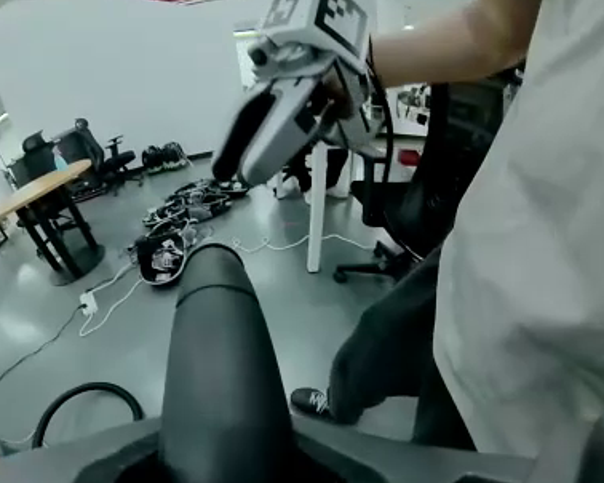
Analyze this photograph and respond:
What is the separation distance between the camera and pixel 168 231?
1767 mm

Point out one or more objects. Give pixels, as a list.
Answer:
- black handle [214, 370]

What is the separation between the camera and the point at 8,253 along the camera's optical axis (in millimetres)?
1648

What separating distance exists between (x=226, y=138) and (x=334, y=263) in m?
1.376

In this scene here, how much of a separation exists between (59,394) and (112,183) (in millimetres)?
3322

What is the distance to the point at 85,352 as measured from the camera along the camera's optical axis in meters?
0.829

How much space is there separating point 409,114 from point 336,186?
1.600 m

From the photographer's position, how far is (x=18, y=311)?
965mm

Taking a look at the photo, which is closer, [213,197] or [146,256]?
[146,256]

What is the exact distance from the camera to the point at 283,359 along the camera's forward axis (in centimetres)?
97.3

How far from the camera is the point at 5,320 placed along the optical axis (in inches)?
33.99

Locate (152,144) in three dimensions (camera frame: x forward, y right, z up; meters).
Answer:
(3.284, -2.200, 1.638)

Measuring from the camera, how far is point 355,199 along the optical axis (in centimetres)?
235.6

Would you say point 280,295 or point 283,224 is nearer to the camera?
point 280,295

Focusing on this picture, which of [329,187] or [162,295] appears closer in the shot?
[162,295]

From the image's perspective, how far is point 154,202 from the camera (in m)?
2.396

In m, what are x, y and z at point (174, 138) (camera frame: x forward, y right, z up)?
(3.398, -1.855, 1.709)

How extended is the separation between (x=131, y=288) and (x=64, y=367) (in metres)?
0.645
